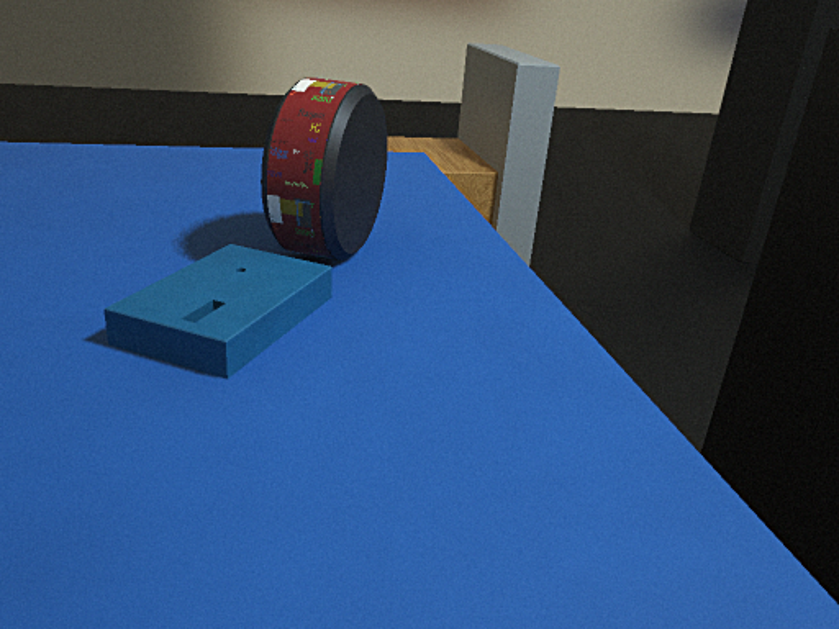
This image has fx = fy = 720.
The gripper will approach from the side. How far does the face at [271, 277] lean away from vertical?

90 degrees

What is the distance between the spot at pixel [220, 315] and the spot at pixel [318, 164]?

3 inches

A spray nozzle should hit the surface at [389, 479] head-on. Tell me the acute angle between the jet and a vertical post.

0 degrees

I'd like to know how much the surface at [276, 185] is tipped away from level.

88 degrees

